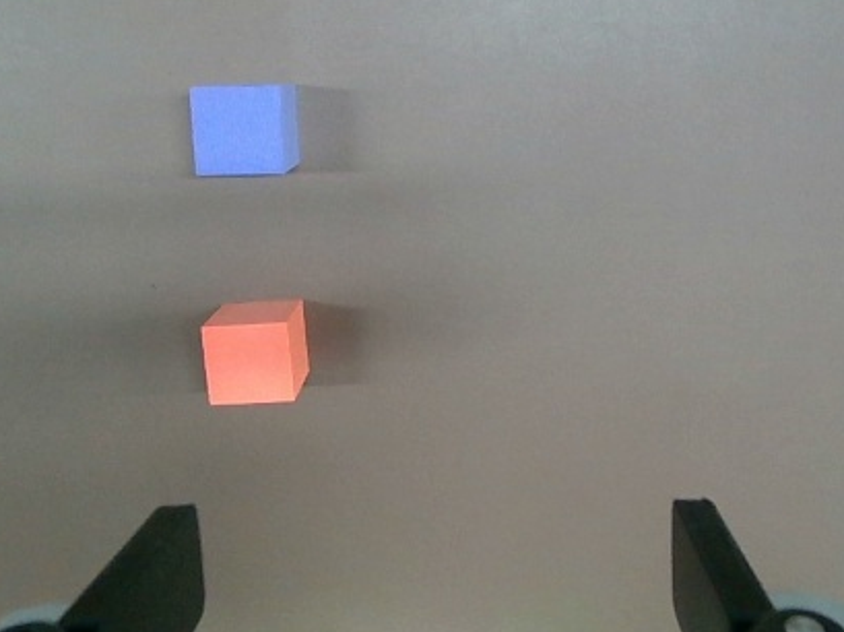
If this image were rotated 180 degrees, which side of the blue block at (244,127) would the gripper be on, left or right?
Answer: left
Want the blue block at (244,127) farther from the image centre? Push it from which side, left or right?
Answer: right
